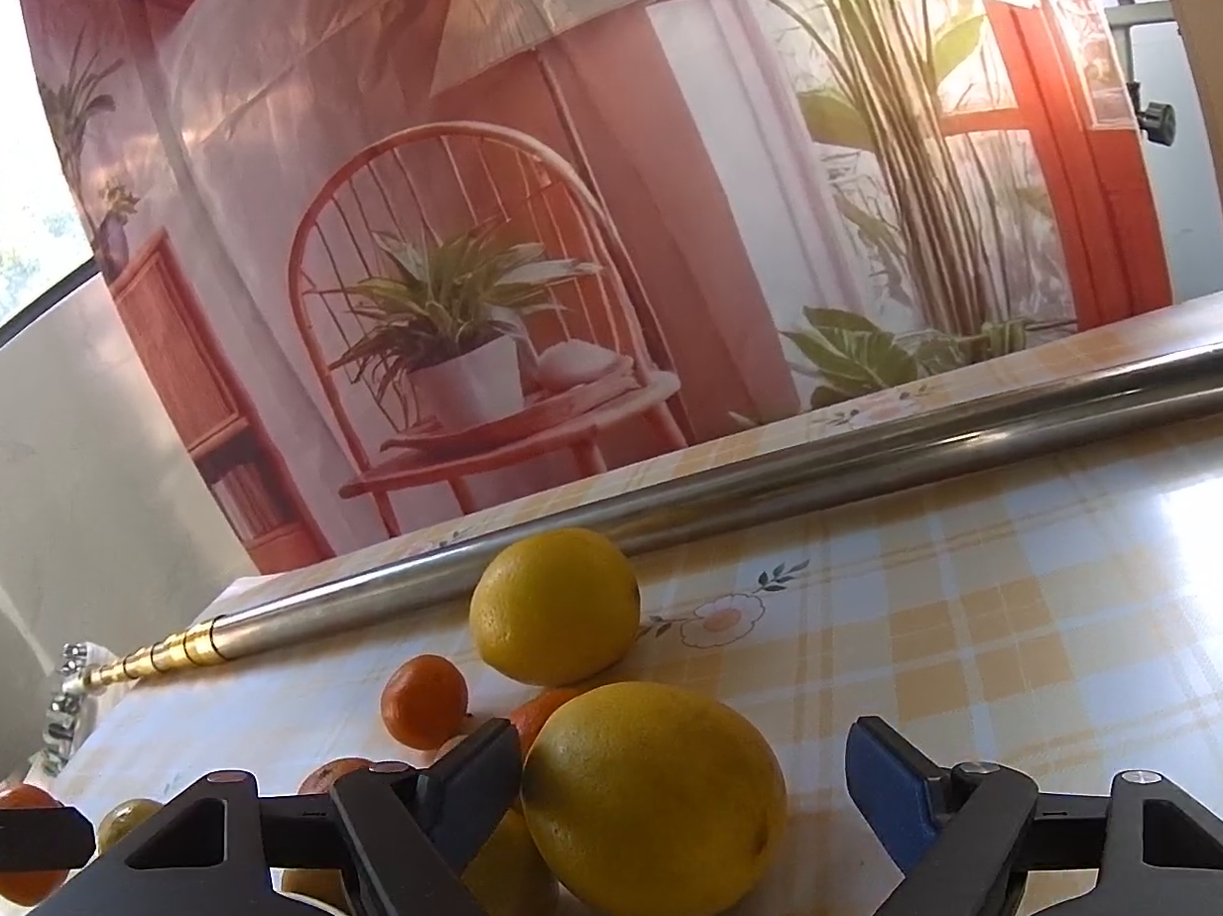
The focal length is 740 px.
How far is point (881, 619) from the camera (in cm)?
22.7
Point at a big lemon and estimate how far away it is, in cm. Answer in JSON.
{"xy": [554, 609], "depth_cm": 23.8}
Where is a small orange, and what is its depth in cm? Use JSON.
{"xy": [428, 694], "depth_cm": 24.7}
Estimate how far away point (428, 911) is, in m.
0.062
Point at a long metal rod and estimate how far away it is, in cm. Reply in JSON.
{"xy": [1017, 425], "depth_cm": 25.9}
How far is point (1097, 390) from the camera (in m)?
0.247
